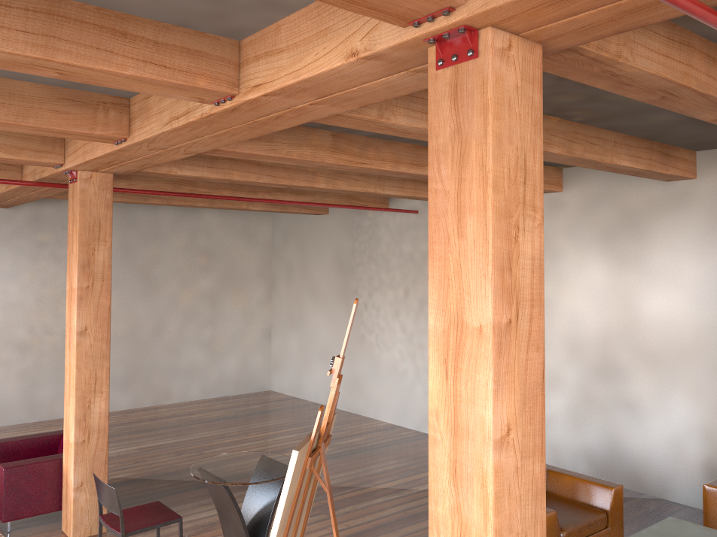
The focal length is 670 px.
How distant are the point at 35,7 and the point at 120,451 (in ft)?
21.9

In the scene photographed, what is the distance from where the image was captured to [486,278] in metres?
2.19

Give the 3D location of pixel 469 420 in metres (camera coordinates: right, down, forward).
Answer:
(0.37, 0.51, 2.25)

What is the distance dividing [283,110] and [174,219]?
809cm

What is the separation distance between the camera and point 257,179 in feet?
21.9

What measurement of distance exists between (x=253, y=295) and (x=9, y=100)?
825 centimetres

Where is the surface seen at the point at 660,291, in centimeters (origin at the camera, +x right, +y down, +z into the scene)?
(300, 23, 667)

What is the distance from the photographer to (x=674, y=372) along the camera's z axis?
6.57 meters

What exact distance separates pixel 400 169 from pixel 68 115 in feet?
9.28

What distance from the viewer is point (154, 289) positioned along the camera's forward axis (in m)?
10.8

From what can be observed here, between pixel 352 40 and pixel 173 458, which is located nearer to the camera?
pixel 352 40

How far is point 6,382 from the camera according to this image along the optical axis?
9.49 metres

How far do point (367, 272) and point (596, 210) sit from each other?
391cm

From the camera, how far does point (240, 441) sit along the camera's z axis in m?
8.71

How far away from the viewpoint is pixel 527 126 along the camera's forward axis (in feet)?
7.55

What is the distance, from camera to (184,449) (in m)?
8.35

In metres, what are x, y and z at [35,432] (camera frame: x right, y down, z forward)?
(-4.40, 2.23, 9.16)

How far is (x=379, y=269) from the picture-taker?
9.93m

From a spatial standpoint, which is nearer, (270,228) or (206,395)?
(206,395)

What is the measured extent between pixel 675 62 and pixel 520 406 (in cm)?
181

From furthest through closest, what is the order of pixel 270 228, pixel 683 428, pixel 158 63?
pixel 270 228 → pixel 683 428 → pixel 158 63

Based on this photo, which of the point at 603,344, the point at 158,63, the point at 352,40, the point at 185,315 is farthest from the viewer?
the point at 185,315

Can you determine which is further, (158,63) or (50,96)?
(50,96)
